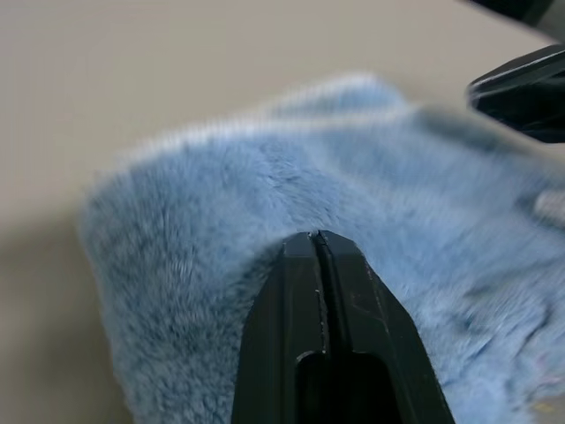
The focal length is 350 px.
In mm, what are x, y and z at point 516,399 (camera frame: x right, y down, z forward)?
(57, 45, 84)

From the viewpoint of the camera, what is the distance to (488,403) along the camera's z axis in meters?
0.081

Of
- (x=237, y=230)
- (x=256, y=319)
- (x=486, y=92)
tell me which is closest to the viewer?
(x=256, y=319)

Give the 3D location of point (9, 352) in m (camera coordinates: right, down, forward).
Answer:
(-0.064, 0.033, 0.080)

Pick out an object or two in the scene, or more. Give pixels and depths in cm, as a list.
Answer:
- fuzzy cloth (222, 229): 8.9 cm

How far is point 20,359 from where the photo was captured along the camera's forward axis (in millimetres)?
79

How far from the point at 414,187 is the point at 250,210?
0.202ft

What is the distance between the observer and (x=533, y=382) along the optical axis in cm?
8.6

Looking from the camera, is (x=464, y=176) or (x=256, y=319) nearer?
(x=256, y=319)

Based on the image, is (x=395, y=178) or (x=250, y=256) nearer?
(x=250, y=256)

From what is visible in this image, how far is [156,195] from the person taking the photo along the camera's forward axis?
0.088 meters

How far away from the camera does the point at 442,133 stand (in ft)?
0.481

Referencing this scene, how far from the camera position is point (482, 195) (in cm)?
12.9

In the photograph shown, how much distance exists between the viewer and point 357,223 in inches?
4.18

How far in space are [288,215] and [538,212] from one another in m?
0.095

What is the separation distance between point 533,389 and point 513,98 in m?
0.098

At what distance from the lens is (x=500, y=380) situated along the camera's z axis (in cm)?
8.5

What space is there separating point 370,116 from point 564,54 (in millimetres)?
69
